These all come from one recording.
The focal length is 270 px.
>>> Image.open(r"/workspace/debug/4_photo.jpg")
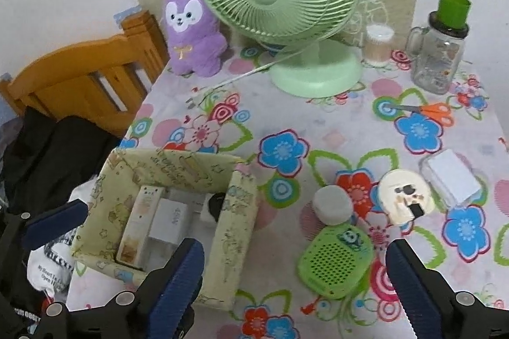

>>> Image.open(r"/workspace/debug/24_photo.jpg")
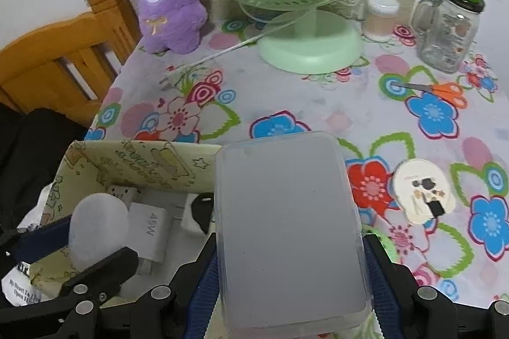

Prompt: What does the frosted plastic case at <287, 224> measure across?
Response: 5.6 cm.

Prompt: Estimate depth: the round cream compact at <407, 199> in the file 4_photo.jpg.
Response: 33.4 cm.

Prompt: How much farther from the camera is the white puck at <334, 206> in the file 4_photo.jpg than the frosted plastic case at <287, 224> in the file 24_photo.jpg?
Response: 22.2 cm.

